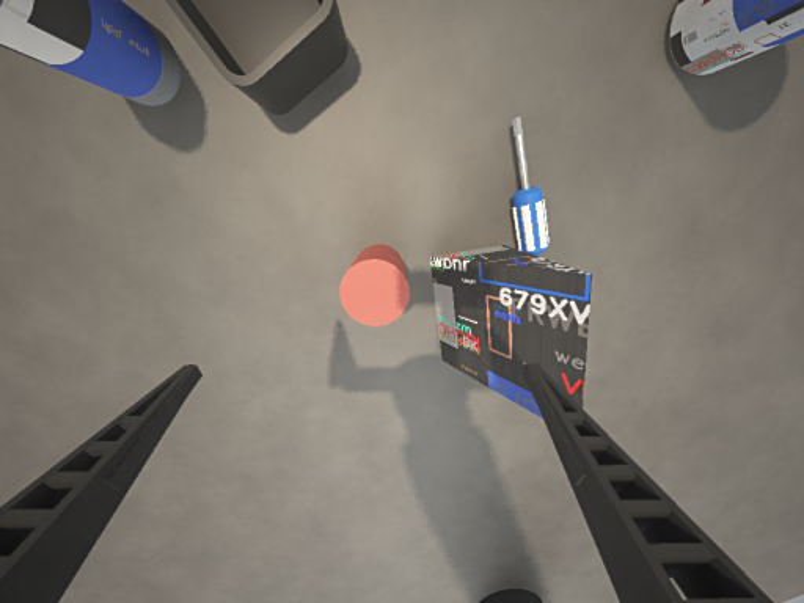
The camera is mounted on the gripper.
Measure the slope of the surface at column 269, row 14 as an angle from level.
0°

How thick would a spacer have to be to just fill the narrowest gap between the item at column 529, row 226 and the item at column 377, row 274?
84 mm

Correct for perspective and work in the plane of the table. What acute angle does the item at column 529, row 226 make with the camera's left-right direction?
74°

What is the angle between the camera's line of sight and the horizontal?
71°

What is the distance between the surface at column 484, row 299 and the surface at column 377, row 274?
72 mm

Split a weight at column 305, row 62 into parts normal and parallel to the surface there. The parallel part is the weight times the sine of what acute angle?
90°

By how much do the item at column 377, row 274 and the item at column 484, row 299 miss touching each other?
20 mm

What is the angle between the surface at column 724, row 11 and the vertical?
0°

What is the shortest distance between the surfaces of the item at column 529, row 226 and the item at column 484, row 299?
7 mm

